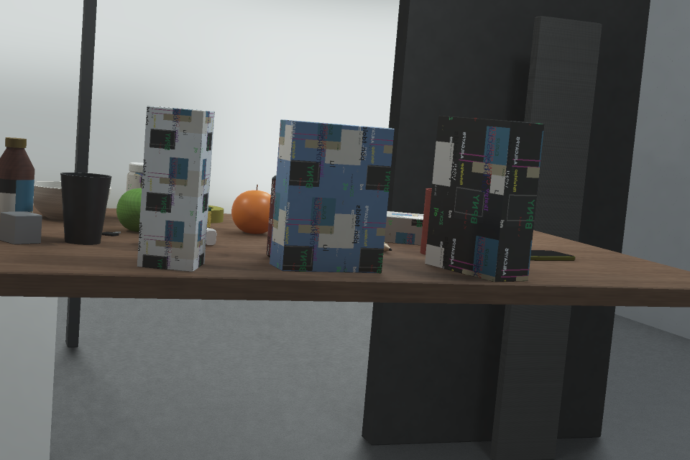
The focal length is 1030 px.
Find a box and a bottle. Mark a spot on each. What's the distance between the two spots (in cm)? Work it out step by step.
Box: at (330, 197), depth ≈ 141.2 cm
Bottle: at (16, 177), depth ≈ 148.2 cm
Difference in the image plane ≈ 45.7 cm
Depth difference = 148.2 - 141.2 = 7.0 cm
Distance = √(difference in the image plane² + depth difference²) = √(45.7² + 7.0²) = 46.2 cm
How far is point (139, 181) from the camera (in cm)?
183.0
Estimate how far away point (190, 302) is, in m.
5.164
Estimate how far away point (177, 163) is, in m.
1.320
